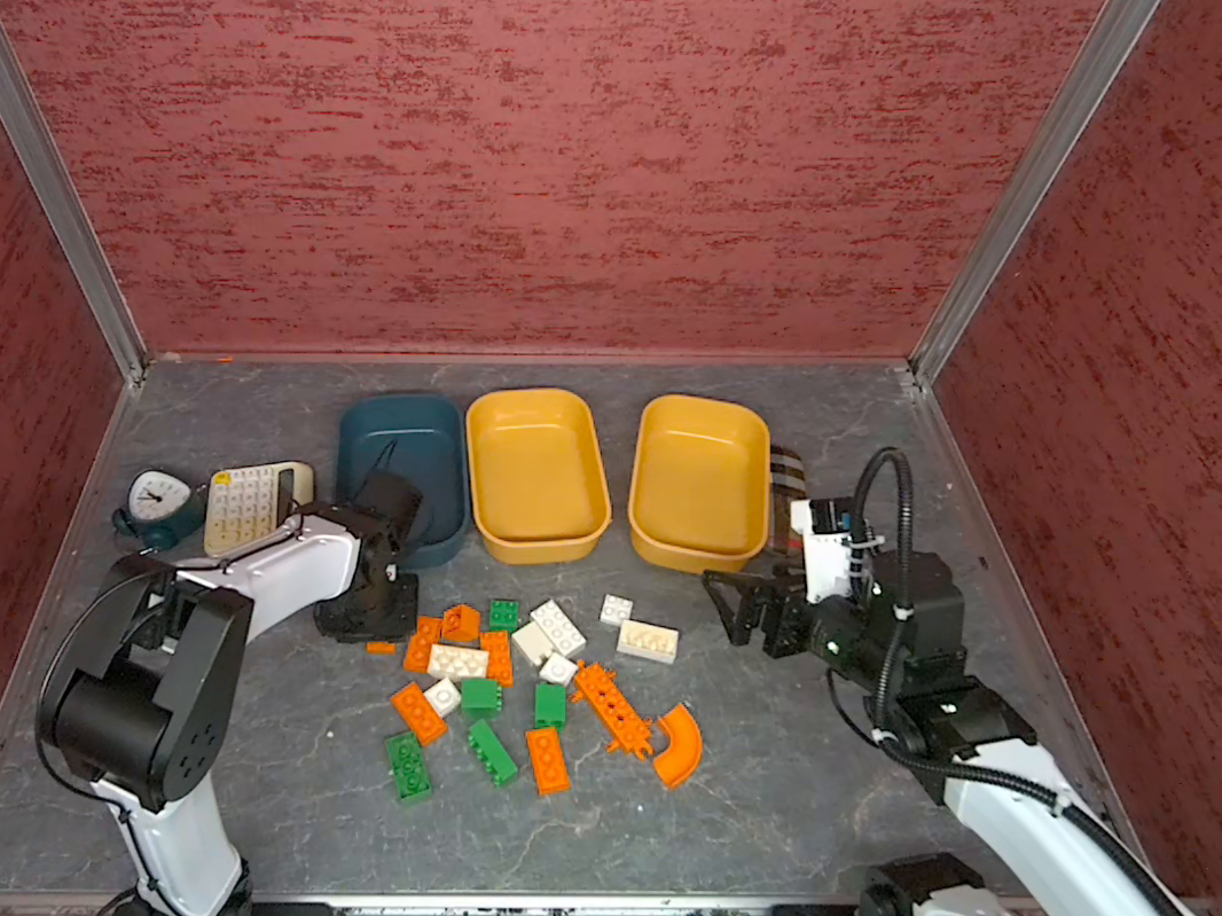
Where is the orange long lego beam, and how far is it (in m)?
(597, 689), 0.904 m
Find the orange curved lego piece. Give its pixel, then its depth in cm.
(680, 760), 86.1 cm
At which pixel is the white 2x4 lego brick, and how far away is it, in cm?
(549, 628), 94.8 cm
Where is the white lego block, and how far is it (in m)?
(531, 636), 0.944 m
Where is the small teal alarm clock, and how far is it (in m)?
(159, 511), 1.019 m
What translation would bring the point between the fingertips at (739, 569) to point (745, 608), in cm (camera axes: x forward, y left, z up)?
-9.9, 2.4, -1.9
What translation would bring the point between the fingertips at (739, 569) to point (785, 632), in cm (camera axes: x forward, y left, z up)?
-9.7, -1.2, -4.1
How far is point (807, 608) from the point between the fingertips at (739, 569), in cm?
10.7
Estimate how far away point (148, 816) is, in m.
0.53
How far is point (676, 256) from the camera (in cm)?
113.7
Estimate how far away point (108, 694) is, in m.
0.49
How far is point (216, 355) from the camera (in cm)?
128.2
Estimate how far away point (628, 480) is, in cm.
102.8
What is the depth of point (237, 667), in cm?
52.1
